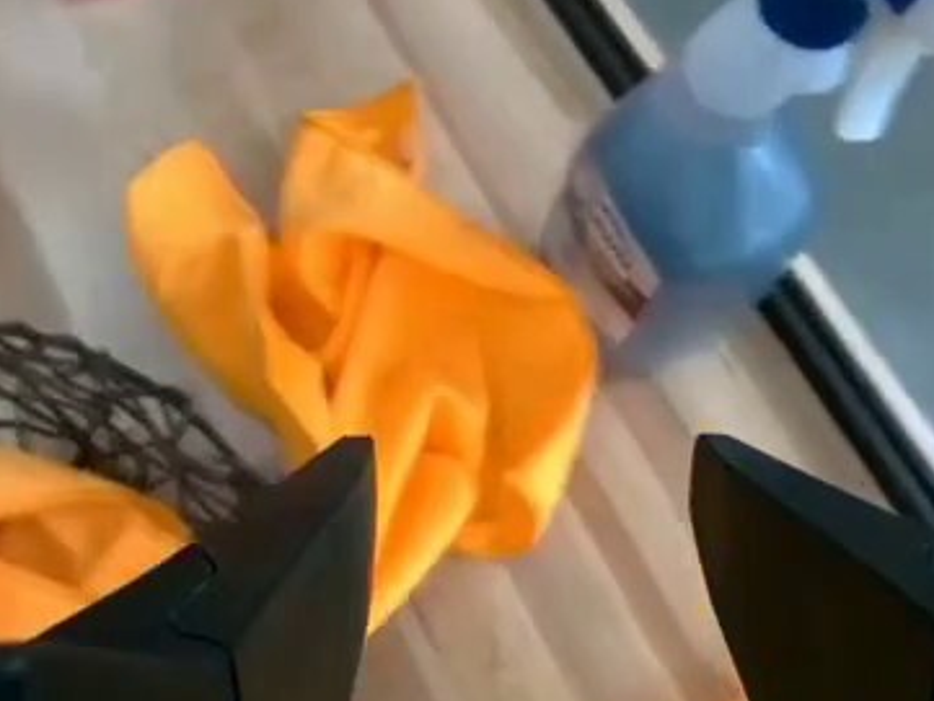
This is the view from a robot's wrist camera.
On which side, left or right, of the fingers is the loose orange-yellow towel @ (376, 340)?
left
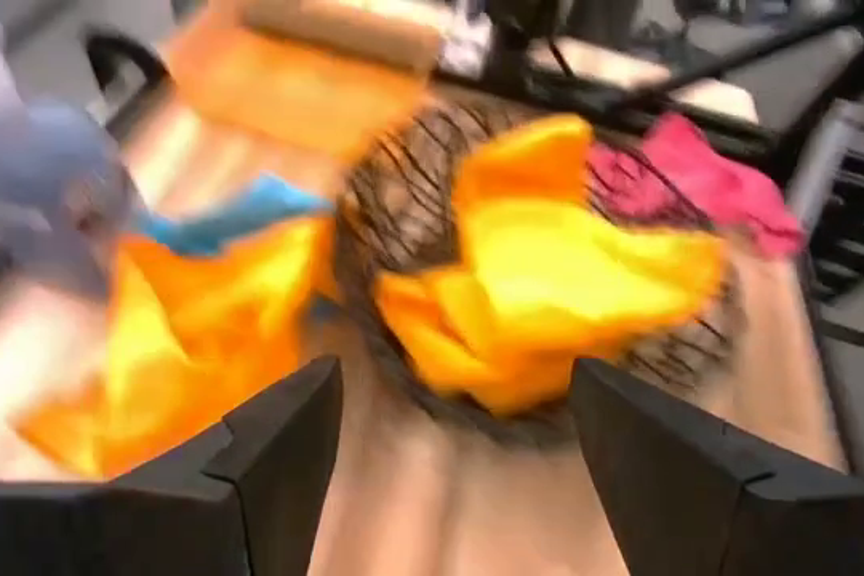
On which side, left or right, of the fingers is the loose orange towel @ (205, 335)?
left
